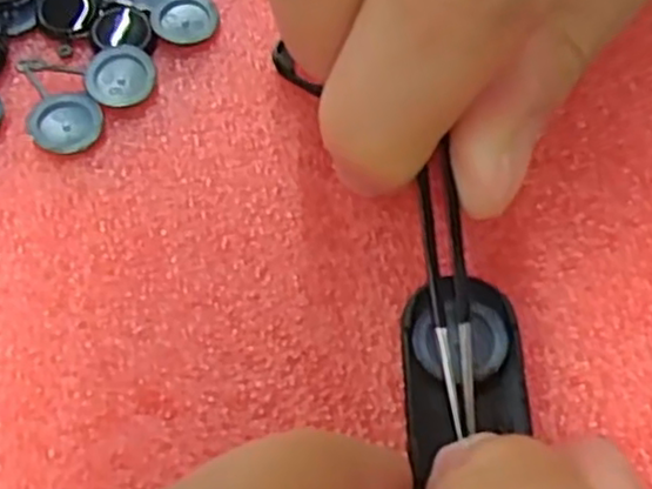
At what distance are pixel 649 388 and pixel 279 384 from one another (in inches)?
1.74

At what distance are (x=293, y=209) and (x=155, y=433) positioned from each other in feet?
0.118

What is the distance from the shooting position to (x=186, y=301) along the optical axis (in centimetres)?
10.6

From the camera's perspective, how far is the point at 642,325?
0.102 metres

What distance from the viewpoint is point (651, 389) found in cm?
9.7

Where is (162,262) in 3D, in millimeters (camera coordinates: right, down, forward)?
(-22, 2, 109)

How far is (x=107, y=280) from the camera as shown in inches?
4.24

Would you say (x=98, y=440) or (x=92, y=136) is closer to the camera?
(x=98, y=440)

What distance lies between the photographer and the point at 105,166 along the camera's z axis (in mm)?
119

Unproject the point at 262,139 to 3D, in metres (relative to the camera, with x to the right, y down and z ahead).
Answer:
(-0.009, -0.016, 0.120)

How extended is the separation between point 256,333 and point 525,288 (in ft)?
0.115

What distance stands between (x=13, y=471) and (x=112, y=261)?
3.0 cm

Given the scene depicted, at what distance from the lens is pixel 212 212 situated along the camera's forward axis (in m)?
0.113

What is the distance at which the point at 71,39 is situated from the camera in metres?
0.131

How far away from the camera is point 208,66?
0.421 feet

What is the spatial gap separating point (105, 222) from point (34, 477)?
36 mm

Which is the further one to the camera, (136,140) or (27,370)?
(136,140)

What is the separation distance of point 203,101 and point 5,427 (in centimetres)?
5.6

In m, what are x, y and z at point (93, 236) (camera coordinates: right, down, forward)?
(-0.033, -0.001, 0.112)

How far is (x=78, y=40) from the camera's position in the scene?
0.131 meters
